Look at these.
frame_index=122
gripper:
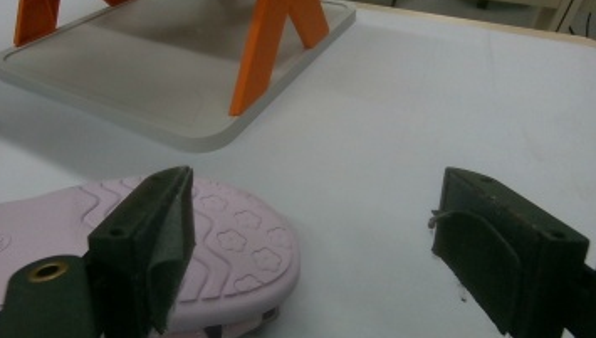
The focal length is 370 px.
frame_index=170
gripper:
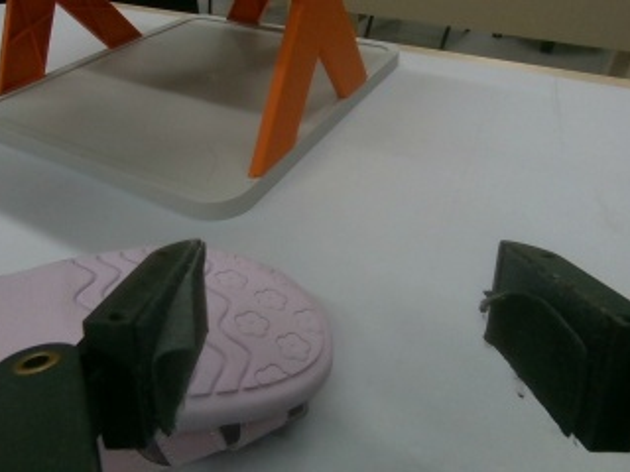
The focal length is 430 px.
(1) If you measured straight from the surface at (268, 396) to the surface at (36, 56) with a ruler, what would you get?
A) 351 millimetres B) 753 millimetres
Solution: A
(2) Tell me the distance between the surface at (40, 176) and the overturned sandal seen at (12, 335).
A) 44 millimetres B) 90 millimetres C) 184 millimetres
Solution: C
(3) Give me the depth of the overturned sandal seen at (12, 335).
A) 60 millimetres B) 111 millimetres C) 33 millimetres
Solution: B
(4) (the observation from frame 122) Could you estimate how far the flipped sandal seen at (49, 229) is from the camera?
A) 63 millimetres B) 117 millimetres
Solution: B
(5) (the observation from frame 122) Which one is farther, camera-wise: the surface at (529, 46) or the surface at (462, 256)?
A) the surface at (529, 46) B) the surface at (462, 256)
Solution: A
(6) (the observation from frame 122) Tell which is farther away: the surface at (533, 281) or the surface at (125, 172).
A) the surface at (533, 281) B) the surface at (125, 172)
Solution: B
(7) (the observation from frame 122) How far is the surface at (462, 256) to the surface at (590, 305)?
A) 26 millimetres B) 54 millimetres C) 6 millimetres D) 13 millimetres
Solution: A
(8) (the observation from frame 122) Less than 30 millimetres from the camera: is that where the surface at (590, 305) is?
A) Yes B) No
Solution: B
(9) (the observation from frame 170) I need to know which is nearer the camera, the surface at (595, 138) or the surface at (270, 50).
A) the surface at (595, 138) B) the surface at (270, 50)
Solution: A
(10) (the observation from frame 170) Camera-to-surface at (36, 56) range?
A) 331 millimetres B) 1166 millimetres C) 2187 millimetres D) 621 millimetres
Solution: A
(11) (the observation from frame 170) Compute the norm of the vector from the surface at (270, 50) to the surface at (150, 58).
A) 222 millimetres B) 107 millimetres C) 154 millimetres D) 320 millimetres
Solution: B
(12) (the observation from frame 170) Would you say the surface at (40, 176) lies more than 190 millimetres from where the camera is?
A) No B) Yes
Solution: B
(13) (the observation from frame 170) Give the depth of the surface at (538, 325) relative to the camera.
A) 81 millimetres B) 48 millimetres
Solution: A
